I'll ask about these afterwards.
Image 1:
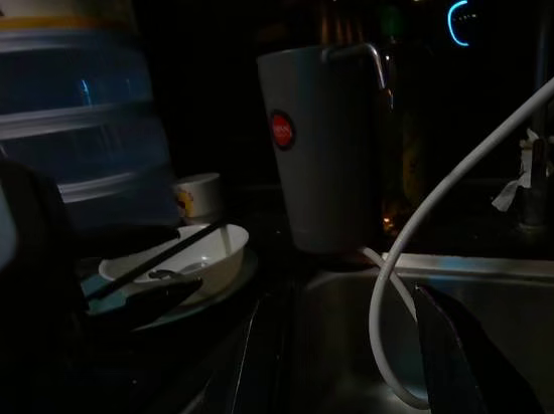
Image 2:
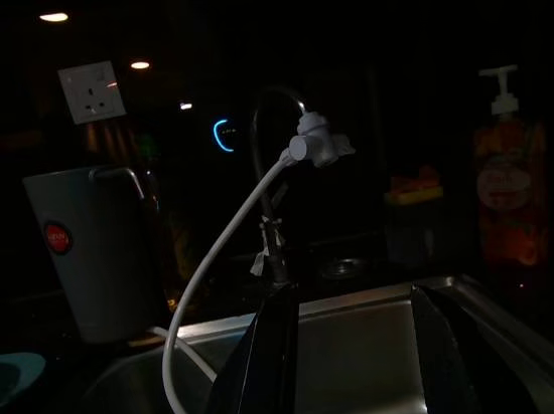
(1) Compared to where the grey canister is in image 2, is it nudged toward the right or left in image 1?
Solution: Right.
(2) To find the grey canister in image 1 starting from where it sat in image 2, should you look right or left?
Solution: Right.
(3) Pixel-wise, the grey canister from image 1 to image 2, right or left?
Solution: Left.
